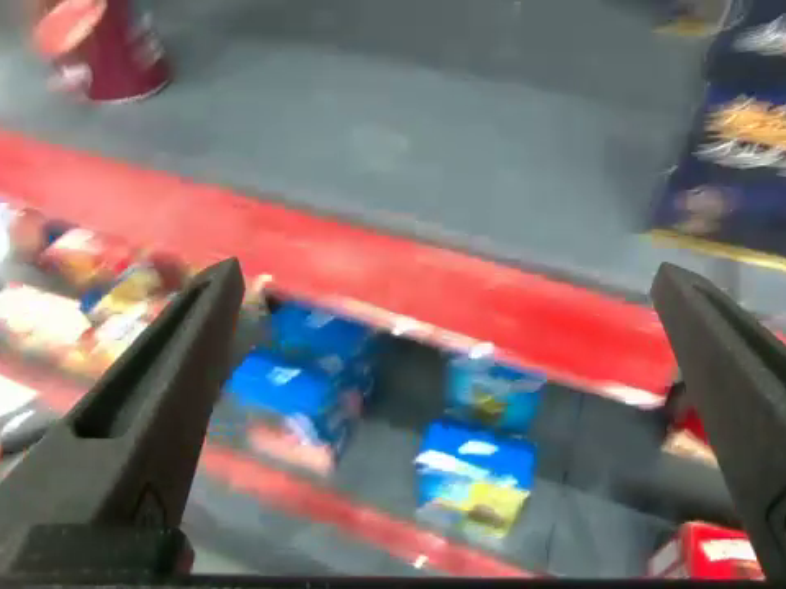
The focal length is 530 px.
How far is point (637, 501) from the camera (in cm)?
56.5
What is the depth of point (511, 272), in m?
0.22
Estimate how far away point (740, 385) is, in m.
0.09
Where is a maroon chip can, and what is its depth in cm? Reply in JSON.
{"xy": [97, 41], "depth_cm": 28.2}
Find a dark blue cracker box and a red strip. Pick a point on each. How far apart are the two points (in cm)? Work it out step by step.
Dark blue cracker box: at (475, 465), depth: about 46.5 cm
Red strip: at (282, 491), depth: about 60.2 cm
Offset across the image: about 21.7 cm
Depth offset = 60.2 - 46.5 = 13.7 cm
Straight-line distance = sqrt(offset across the image^2 + depth offset^2) = sqrt(21.7^2 + 13.7^2) = 25.7 cm
